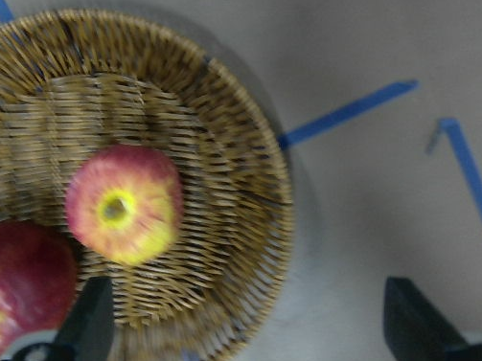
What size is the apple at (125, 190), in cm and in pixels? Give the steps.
Physical span ≈ 7.0 cm
Edges: (119, 262), (129, 145)
Span in pixels = √((129 - 119)² + (262 - 145)²) = 117 px
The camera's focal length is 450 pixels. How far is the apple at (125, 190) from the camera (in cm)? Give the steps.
Distance = focal length · physical span / span in pixels = 450 · 7.0 / 117 = 26.9 cm
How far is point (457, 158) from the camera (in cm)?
30.7
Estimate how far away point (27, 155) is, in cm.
31.5
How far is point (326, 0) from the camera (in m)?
0.29
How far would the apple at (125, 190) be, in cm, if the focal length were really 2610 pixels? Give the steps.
Distance = focal length · physical span / span in pixels = 2610 · 7.0 / 117 = 156.2 cm
